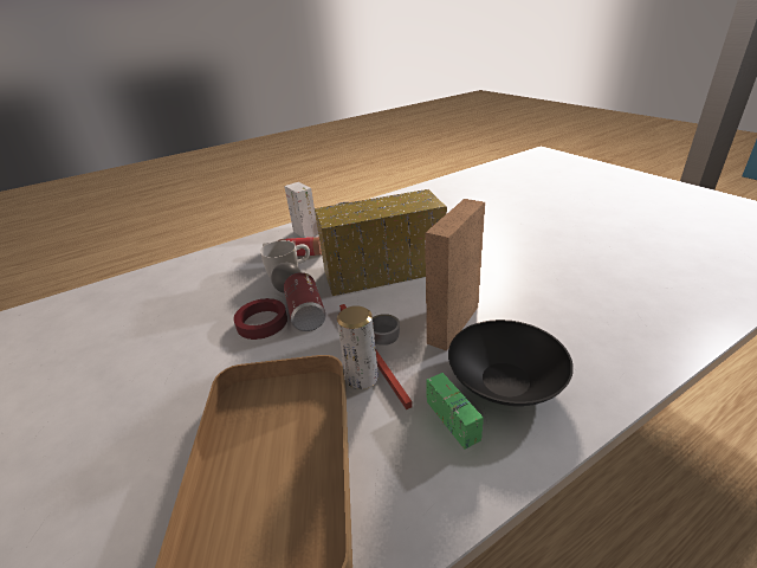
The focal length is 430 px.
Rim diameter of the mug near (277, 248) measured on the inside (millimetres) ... 77 millimetres
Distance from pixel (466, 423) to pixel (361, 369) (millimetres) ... 181 millimetres
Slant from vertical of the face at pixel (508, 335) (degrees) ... 45°
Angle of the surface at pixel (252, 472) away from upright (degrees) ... 90°
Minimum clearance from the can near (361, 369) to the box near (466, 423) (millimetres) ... 89 millimetres
